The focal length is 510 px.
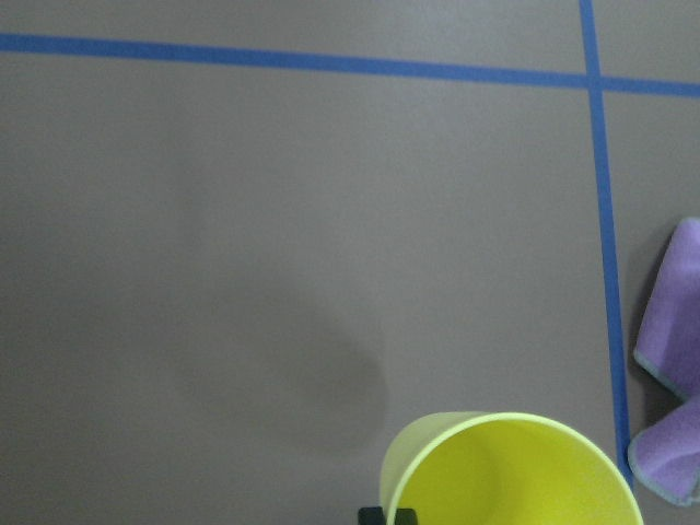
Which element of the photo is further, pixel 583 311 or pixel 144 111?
pixel 583 311

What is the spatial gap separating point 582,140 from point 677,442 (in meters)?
0.179

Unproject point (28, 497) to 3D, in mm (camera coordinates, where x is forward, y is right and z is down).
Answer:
(238, -151, 109)

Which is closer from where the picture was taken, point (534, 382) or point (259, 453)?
point (259, 453)

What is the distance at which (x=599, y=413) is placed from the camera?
0.293m

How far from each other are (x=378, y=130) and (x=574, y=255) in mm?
135

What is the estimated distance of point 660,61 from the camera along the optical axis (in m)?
0.323

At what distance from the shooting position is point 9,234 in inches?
9.69

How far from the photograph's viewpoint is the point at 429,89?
0.293 m

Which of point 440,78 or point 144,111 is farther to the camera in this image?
point 440,78

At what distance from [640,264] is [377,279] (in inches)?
6.36

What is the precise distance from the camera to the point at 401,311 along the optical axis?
0.911 ft

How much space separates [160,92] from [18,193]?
0.086 m

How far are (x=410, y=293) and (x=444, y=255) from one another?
0.095 ft

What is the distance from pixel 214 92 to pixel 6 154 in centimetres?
10.7

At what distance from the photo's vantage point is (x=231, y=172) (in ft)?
0.887

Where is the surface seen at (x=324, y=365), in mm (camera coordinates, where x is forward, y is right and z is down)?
(268, -14, 53)

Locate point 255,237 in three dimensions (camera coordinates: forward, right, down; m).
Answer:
(0.269, -0.050, -0.015)

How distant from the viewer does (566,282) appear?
29.4 centimetres

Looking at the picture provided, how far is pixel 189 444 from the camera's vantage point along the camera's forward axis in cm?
25.3

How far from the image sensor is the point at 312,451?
264mm
